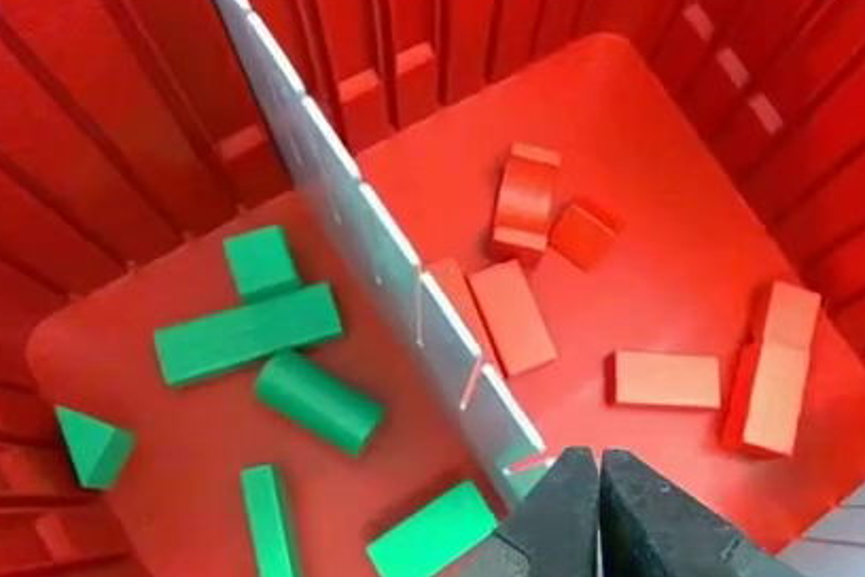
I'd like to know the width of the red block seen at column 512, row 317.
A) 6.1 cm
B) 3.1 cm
B
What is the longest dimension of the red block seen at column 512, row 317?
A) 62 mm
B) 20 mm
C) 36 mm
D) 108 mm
A
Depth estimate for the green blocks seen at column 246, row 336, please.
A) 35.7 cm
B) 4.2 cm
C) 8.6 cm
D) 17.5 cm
A
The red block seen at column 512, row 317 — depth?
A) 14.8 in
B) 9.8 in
A
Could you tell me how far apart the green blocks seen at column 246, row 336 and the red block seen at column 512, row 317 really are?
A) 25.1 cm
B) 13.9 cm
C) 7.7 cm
B
